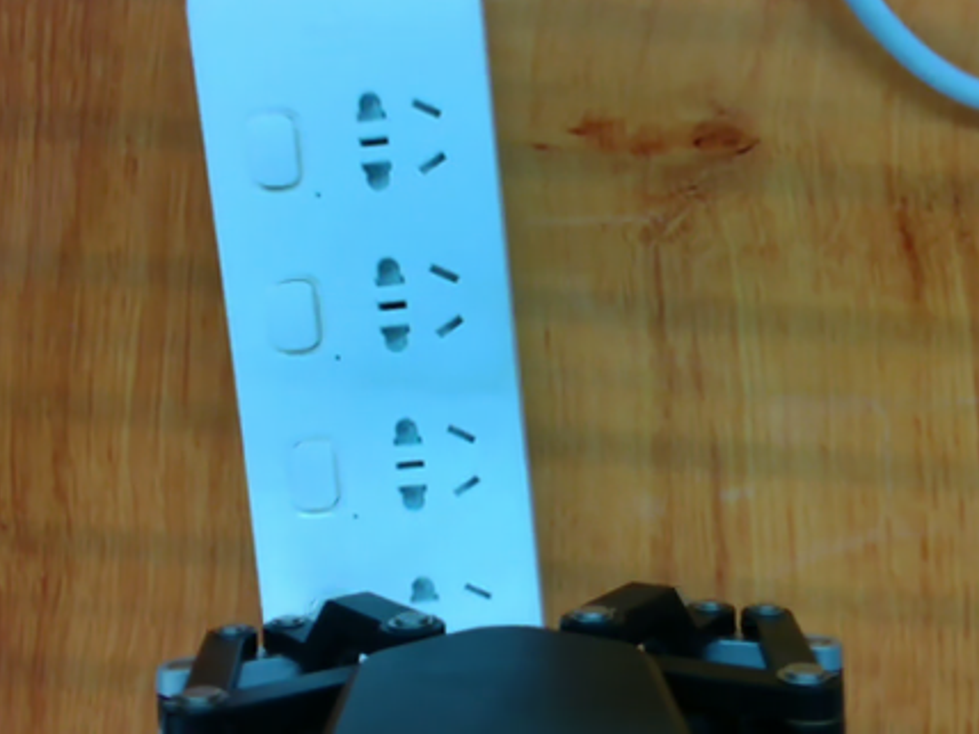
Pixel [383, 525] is 3 centimetres above the table.
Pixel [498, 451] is 3 centimetres above the table.
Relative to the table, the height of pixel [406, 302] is 3 centimetres.
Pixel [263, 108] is 3 centimetres above the table.
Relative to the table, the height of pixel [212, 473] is 0 centimetres.
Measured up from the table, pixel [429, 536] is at 3 centimetres.
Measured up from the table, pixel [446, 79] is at 3 centimetres.
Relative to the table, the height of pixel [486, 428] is 3 centimetres.
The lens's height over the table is 30 centimetres.
